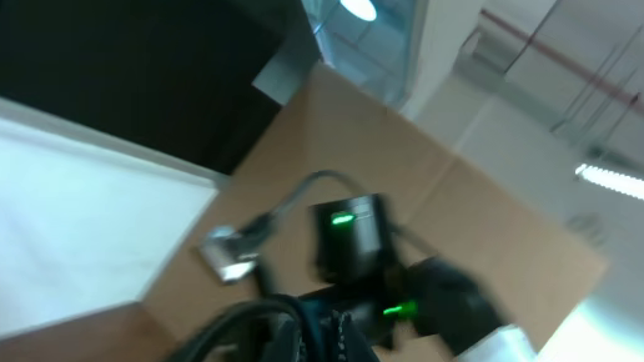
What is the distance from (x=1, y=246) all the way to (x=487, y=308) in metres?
0.609

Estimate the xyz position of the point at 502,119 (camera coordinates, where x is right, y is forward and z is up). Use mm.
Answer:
(1563, 3533, 534)

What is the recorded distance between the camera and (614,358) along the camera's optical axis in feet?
10.587

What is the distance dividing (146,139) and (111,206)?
0.159m

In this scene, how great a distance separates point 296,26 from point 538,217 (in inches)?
28.17

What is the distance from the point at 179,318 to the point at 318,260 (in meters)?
0.797

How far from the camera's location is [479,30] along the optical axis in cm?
314.3

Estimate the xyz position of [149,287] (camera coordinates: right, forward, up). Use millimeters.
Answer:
(-438, 1011, -270)

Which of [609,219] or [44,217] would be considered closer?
[44,217]

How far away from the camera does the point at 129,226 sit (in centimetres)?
76.9

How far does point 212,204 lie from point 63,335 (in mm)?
410

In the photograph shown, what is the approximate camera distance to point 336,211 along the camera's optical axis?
32.1 cm

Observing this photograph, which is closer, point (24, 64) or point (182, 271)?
point (24, 64)

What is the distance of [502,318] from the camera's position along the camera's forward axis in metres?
0.317

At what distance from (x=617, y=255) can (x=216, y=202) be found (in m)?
3.610

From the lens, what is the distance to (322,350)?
8.1 centimetres

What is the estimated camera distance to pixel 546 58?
3.011m

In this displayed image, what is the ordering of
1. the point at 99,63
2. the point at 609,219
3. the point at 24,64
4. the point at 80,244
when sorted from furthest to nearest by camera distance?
the point at 609,219, the point at 80,244, the point at 99,63, the point at 24,64

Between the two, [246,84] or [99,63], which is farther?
[246,84]

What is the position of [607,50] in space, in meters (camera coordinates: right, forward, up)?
(1.888, 2.698, 0.863)

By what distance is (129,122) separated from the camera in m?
0.730

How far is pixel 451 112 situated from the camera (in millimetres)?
3601

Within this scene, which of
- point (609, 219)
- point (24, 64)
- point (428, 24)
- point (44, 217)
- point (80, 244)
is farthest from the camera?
point (609, 219)
